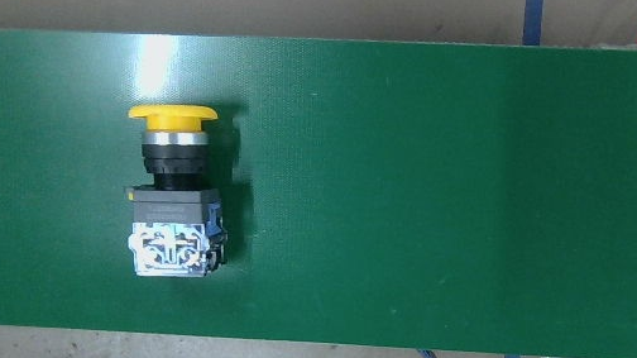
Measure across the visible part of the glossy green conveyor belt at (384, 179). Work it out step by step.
Real size ~ 14.9 cm
Opposite edges: (378, 345), (390, 43)
Apparent size = sqrt((390 - 378)**2 + (345 - 43)**2) = 302 px
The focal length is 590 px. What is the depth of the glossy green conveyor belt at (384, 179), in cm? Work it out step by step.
Depth = focal length * real size / apparent size = 590 * 14.9 / 302 = 29.1 cm
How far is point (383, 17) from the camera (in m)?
0.349
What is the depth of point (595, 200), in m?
0.287
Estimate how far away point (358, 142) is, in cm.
29.0
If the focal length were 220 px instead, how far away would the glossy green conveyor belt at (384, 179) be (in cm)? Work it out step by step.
Depth = focal length * real size / apparent size = 220 * 14.9 / 302 = 10.9 cm
